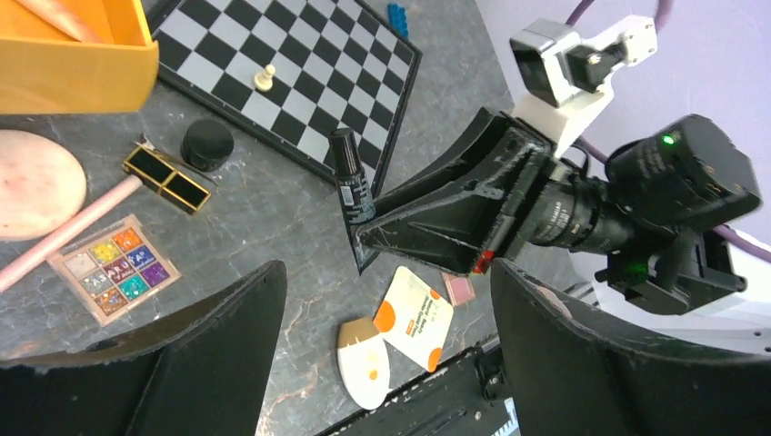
the pink stick side-to-side offset (centimeters; positive means right) = -26.4
the colourful eyeshadow palette seen at (116, 272) lateral side = left
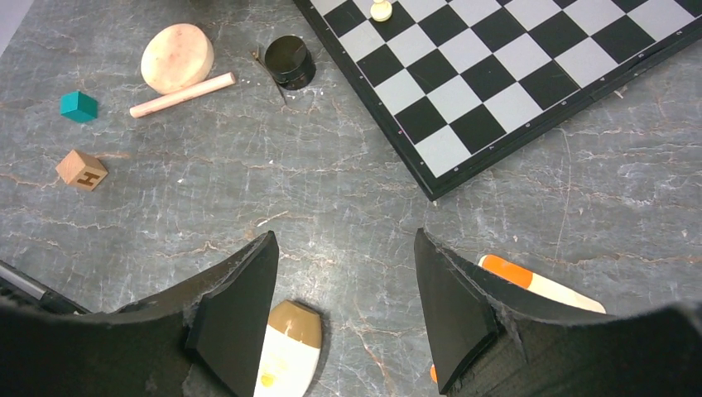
the wooden cube seen at (81, 171) side-to-side offset (centimeters; use signs: + is right) = -28.7
the cream oval tube seen at (293, 330) lateral side = left
